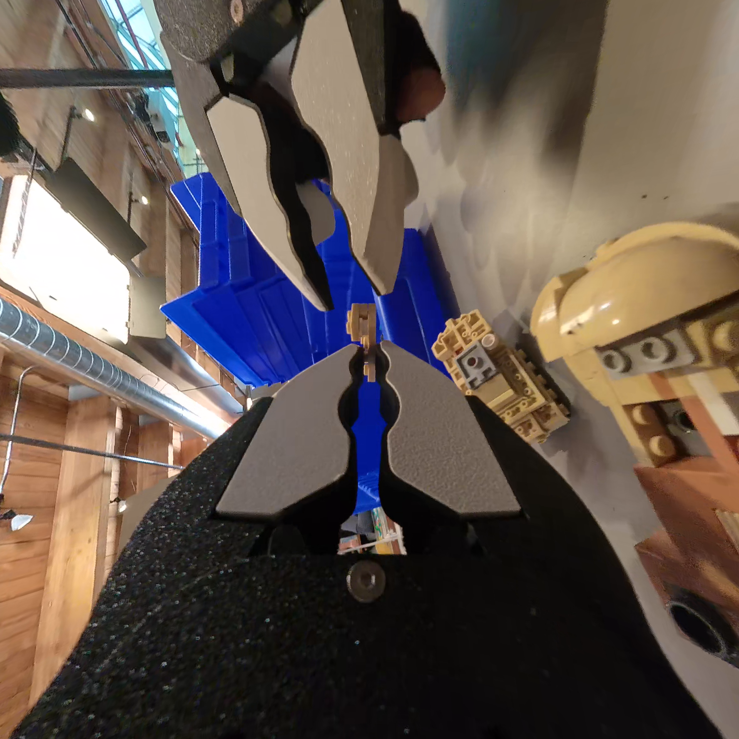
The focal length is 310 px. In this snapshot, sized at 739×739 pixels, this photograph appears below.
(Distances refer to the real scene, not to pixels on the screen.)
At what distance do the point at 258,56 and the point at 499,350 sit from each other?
157mm

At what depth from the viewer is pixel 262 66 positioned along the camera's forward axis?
0.409 ft

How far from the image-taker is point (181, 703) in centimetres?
3.8

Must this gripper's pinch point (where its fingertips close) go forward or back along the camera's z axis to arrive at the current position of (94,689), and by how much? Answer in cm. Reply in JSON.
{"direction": "back", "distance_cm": 10.5}

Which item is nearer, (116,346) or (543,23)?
(543,23)

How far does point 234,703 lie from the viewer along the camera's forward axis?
0.038 meters

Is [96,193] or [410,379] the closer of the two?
[410,379]

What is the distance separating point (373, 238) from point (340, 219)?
149mm

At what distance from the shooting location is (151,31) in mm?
4616

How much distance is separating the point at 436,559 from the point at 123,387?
3.601 metres

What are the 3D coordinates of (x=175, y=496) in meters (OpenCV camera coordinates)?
(-0.042, 0.027, 0.067)

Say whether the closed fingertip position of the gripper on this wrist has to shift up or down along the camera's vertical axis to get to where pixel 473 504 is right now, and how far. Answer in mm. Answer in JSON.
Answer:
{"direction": "down", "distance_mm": 38}

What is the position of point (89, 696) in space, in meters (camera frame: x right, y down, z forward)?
(-0.035, 0.041, 0.039)

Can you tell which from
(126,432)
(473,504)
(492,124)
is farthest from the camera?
(126,432)

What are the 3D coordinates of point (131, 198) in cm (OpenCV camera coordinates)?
(-377.5, -271.5, 490.9)

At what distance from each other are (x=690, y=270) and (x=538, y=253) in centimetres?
9.3

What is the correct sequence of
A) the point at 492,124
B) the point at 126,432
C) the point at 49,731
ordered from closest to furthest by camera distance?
the point at 49,731 < the point at 492,124 < the point at 126,432

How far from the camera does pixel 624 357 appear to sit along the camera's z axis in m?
0.061

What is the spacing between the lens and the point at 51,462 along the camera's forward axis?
289.9 centimetres

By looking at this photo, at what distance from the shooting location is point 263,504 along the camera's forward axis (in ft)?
0.213

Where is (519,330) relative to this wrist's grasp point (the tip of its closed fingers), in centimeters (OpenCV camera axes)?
(7.5, -1.0, 0.9)

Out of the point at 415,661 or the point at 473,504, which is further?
the point at 473,504

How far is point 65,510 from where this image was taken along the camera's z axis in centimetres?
284.9

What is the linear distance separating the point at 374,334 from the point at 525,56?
125 mm

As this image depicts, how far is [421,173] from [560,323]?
21.3 centimetres

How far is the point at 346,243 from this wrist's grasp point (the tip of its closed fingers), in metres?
0.159

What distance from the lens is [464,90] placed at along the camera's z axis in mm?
165
